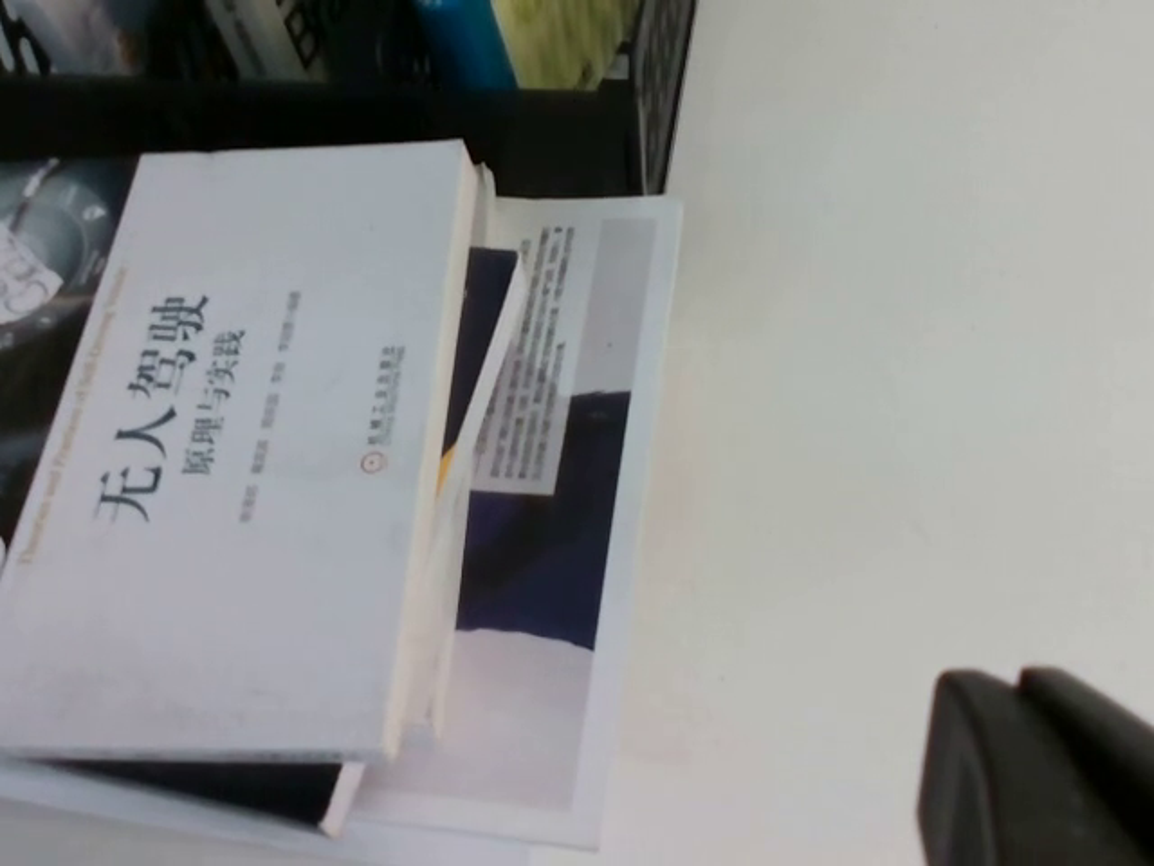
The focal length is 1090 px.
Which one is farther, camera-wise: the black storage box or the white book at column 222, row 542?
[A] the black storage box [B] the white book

A

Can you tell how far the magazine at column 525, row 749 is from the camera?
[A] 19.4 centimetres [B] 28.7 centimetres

B

